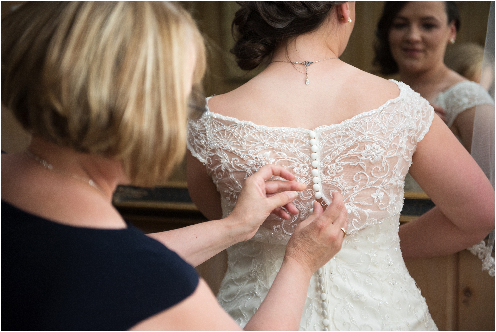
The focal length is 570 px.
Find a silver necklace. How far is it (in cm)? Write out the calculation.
Position in the image: (64, 173)
Endpoints: (25, 151), (106, 197)
Apparent size = √((106 - 25)² + (197 - 151)²) = 93 px
Actual size ≈ 12.1 cm
Distance = focal length × actual size / apparent size = 570 × 12.1 / 93 = 74.2 cm
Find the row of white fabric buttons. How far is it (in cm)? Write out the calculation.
Position in the image: (314, 165)
Endpoints: (312, 130), (312, 212)
Apparent size = 212 - 130 = 82 px
Actual size ≈ 14.0 cm
Distance = focal length × actual size / apparent size = 570 × 14.0 / 82 = 97.3 cm
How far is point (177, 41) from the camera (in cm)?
71.7
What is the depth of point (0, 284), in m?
0.70
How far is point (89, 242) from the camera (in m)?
0.69
